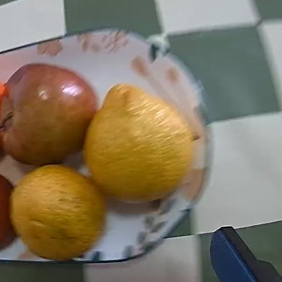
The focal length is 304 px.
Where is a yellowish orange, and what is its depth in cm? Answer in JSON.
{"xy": [58, 212], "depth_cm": 15.4}
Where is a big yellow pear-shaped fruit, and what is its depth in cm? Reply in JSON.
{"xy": [139, 144], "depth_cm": 14.6}
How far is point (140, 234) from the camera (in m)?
0.18
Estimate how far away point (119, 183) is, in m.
0.16
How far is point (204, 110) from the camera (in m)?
0.18
